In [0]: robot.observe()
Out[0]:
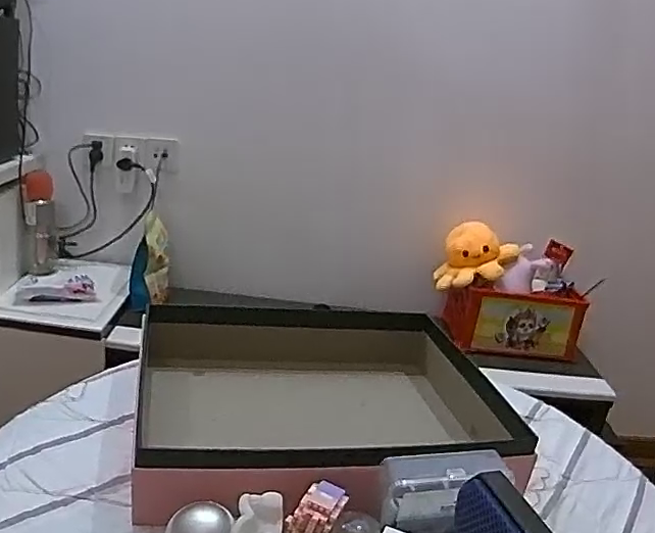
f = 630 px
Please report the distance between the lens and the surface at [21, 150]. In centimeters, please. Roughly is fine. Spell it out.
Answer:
One hundred forty-seven centimetres
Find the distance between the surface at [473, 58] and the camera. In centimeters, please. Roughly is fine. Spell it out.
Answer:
One hundred fifty centimetres
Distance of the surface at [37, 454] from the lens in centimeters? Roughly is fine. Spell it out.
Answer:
Forty centimetres
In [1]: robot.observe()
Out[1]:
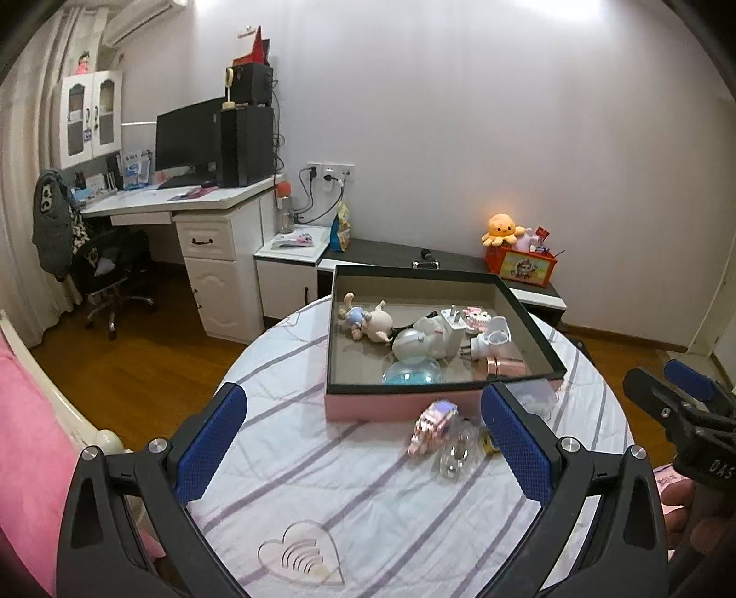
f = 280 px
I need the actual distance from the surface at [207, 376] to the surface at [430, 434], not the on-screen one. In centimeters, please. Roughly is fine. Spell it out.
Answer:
One hundred twenty-one centimetres
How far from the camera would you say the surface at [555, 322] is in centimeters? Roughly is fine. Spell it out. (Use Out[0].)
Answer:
One hundred forty-seven centimetres
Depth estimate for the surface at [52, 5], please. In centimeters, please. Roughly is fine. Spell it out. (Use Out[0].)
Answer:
One hundred forty centimetres
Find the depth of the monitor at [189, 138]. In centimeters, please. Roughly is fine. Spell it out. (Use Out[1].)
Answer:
One hundred twelve centimetres
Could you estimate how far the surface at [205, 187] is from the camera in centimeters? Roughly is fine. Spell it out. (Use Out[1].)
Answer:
One hundred twelve centimetres
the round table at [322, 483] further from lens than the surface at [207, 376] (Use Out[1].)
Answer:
No
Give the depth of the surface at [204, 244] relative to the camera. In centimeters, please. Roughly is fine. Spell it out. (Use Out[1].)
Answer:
One hundred two centimetres
